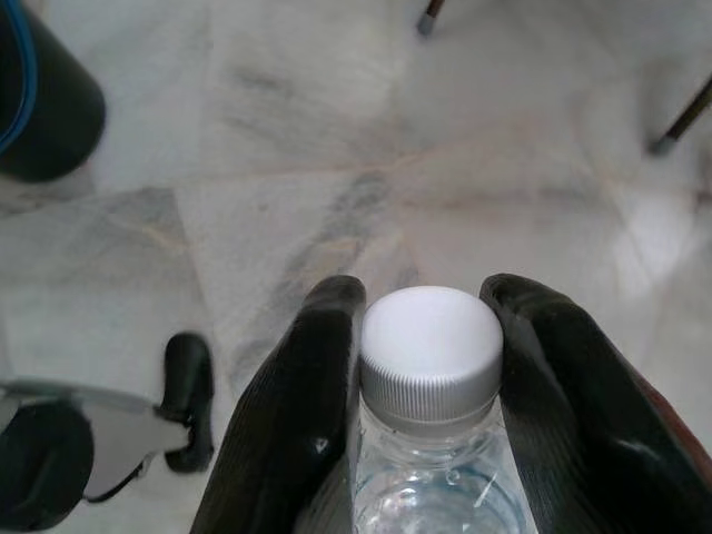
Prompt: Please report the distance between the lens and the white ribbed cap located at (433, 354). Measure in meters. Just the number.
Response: 0.078

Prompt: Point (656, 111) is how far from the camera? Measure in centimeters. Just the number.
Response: 75.0

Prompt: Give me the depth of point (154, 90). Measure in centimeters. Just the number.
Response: 79.5

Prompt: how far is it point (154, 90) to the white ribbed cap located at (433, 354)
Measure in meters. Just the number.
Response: 0.861

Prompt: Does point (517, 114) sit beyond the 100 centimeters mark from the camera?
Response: nope

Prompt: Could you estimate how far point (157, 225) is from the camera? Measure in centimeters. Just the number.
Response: 73.3

